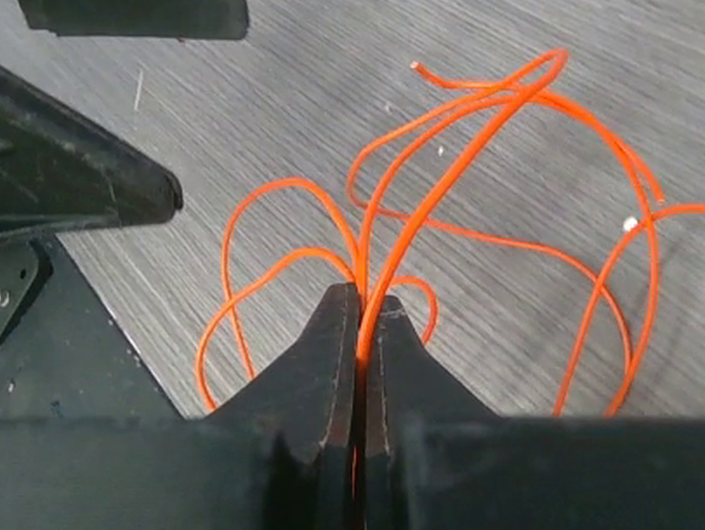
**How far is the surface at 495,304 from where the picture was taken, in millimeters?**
250 millimeters

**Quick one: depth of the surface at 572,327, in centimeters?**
23.4 centimeters

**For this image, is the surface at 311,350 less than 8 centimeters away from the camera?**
nope

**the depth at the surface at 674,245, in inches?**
8.6 inches

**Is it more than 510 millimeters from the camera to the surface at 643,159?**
nope

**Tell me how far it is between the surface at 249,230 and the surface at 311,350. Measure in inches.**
8.8 inches

